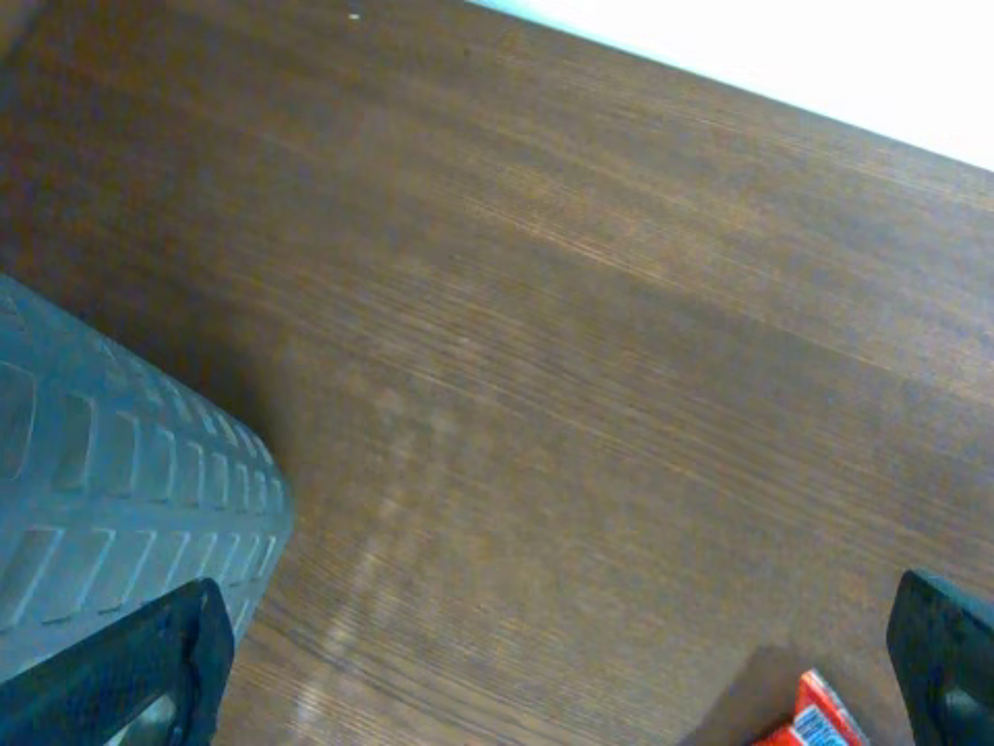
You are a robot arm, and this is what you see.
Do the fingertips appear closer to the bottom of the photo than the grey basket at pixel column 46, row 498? yes
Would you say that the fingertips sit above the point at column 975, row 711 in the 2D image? yes
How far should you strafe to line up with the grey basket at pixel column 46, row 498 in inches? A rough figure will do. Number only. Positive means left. +5
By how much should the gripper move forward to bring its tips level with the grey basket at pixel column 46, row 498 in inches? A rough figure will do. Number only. 3
